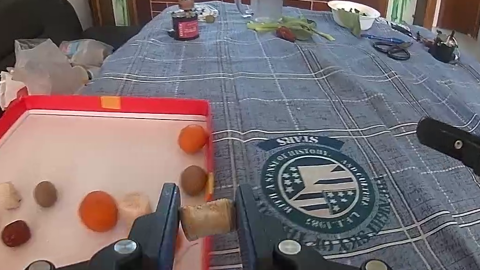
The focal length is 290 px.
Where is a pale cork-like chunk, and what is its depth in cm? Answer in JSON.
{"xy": [207, 221], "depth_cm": 11.0}
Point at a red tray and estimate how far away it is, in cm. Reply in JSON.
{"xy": [60, 102], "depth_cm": 35.1}
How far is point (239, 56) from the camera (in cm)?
52.5
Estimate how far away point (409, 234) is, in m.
0.200
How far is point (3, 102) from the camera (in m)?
0.842
